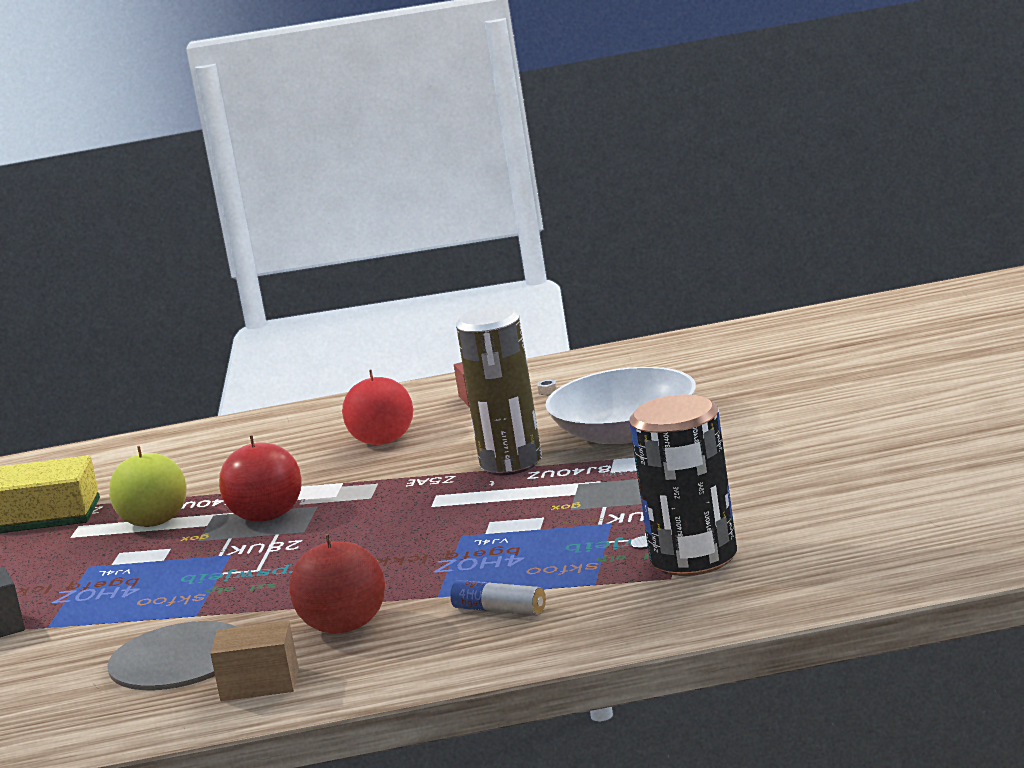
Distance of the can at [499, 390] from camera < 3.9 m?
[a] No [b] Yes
[b]

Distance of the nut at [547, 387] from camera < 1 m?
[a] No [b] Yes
[a]

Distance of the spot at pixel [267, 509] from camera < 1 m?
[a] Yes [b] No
[b]

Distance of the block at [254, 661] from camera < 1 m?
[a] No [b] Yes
[a]

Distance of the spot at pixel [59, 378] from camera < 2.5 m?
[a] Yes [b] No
[b]

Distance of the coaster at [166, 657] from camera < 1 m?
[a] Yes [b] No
[b]

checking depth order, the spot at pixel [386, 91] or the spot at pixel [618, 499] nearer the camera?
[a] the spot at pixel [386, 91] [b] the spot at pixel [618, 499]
[b]

